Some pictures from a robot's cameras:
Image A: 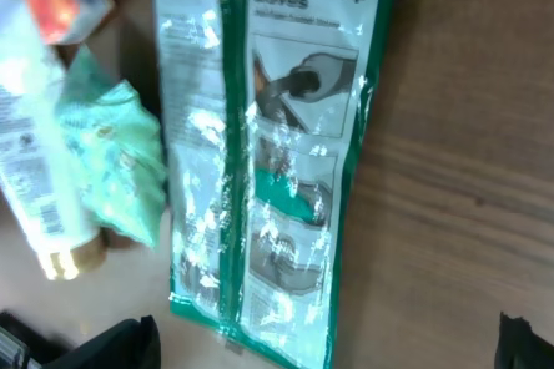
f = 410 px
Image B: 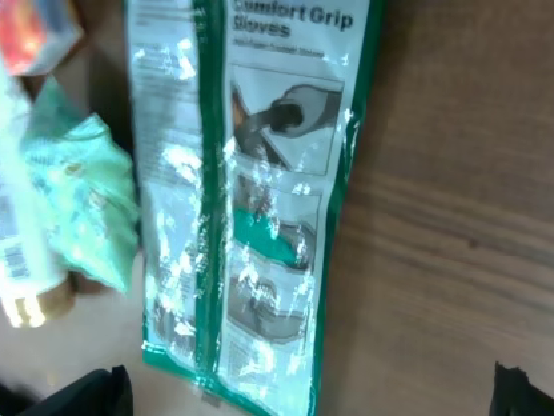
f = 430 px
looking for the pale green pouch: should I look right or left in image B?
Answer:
left
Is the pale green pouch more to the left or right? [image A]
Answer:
left
